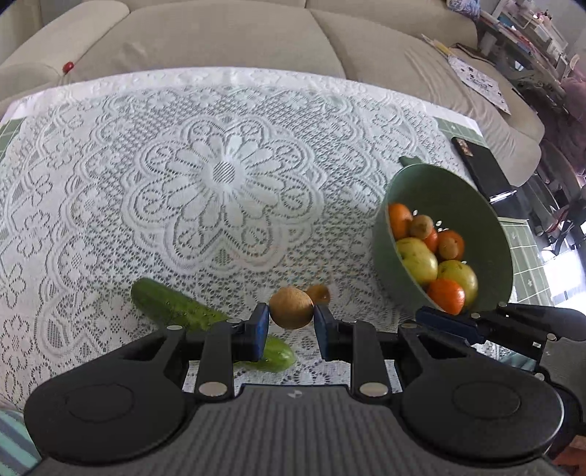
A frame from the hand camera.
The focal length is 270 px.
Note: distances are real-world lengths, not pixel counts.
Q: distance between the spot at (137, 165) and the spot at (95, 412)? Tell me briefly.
The distance is about 0.336 m.
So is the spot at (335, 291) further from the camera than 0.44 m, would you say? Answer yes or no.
No
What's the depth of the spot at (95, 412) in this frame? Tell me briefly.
Around 0.040 m.
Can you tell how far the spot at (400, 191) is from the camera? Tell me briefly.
Maybe 0.306 m.
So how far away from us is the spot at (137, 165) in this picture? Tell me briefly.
I'd estimate 0.306 m.
